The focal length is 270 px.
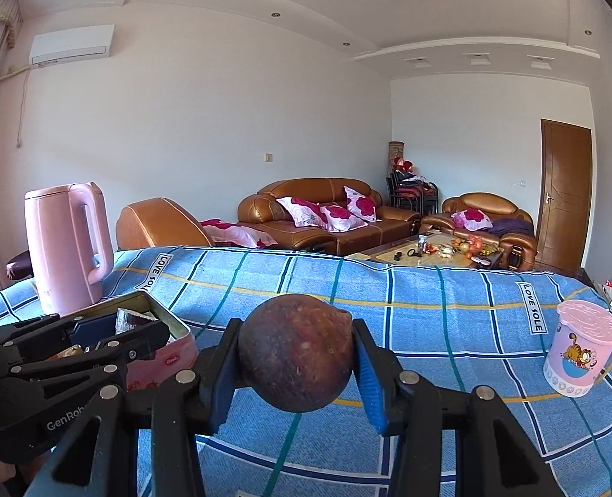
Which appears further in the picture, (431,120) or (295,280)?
(431,120)

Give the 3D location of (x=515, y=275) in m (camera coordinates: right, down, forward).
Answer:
(0.347, 0.041, 0.340)

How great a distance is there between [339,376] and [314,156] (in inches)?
128.15

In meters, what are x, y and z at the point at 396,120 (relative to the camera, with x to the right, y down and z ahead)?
(1.569, -2.186, 4.031)

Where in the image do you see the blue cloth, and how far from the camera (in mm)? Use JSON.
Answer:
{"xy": [444, 326], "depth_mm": 302}

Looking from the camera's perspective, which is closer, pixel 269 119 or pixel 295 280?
pixel 295 280

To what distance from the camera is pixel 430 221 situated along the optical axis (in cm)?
307.5

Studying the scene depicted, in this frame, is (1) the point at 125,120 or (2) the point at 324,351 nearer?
(2) the point at 324,351

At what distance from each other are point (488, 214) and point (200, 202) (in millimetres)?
3420

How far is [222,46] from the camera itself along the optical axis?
2055 mm

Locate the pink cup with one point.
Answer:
(582,359)

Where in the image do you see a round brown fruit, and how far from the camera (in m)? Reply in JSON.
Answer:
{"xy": [296, 353], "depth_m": 0.085}

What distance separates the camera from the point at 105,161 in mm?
1661

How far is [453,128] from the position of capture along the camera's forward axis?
3367 mm

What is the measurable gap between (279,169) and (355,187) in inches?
41.23

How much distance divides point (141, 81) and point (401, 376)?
8.640 feet

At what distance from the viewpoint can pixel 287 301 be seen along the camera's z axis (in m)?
0.102

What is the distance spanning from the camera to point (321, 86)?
9.820 ft

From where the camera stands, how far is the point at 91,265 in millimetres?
352

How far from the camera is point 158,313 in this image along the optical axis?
30.9cm
